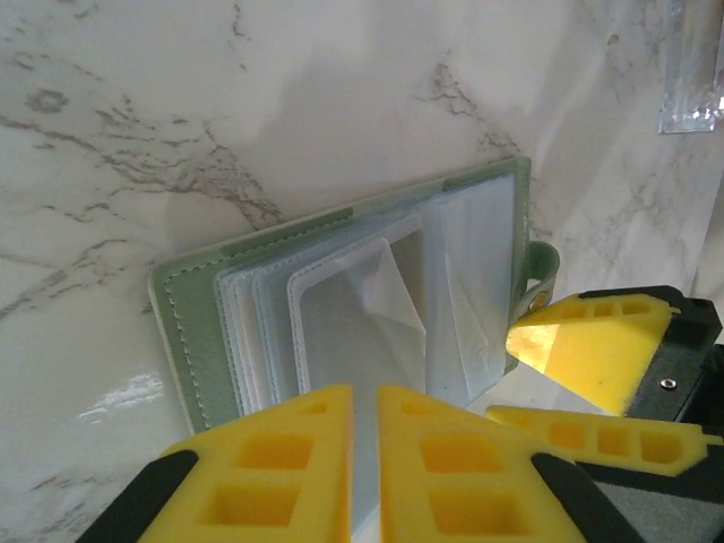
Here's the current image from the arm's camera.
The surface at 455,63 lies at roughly 14.8 centimeters from the camera.
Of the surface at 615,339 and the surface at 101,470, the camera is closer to the surface at 101,470.
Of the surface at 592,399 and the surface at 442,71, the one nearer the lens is the surface at 442,71.
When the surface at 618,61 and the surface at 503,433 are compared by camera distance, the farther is the surface at 618,61.
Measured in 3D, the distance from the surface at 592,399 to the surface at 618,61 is 18.1 centimeters.
